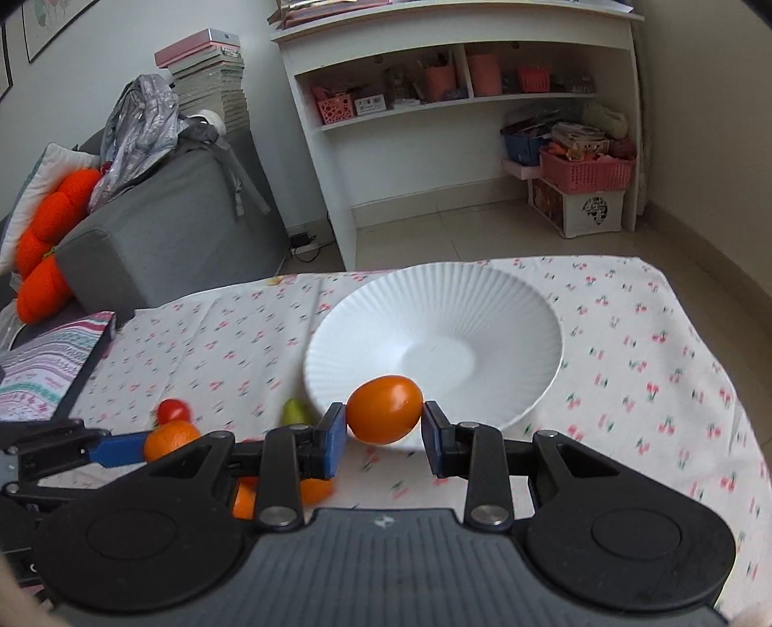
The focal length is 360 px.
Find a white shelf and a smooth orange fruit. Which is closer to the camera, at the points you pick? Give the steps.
White shelf: pixel (459, 111), depth ~ 111.7 cm
Smooth orange fruit: pixel (384, 409), depth ~ 14.2 cm
Compare the depths: 14.2 < 111.7
Closer to the camera: smooth orange fruit
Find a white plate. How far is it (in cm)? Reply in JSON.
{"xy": [434, 332], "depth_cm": 33.9}
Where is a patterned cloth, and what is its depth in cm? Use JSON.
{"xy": [627, 337], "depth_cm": 27.7}
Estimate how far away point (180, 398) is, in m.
0.356
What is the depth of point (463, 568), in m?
0.042
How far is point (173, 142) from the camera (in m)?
0.633
